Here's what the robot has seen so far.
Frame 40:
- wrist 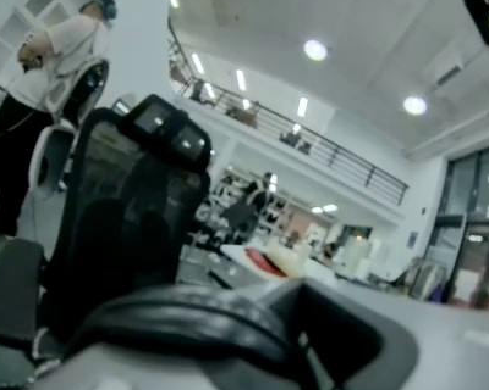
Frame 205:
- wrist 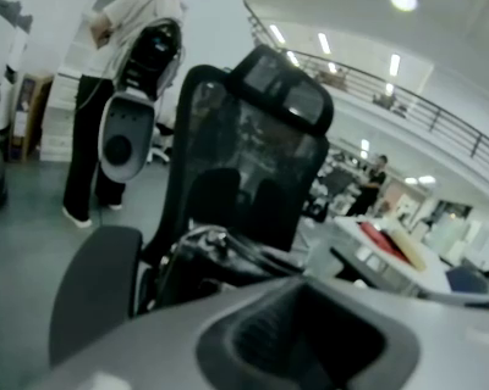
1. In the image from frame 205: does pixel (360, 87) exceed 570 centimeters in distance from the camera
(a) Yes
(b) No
b
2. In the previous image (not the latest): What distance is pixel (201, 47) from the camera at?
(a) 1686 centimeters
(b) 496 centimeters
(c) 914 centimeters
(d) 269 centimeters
b
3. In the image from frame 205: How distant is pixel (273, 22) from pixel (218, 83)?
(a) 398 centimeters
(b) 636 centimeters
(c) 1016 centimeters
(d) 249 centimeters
b
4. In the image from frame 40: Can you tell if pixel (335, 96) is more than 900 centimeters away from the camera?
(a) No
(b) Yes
a
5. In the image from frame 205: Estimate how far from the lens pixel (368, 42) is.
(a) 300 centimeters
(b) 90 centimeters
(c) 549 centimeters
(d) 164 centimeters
a
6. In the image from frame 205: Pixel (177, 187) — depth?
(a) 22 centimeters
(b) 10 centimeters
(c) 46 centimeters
c
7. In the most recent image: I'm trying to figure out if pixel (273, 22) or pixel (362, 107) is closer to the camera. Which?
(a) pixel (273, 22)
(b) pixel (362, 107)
b
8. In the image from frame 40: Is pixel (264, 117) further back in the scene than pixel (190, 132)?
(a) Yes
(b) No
a
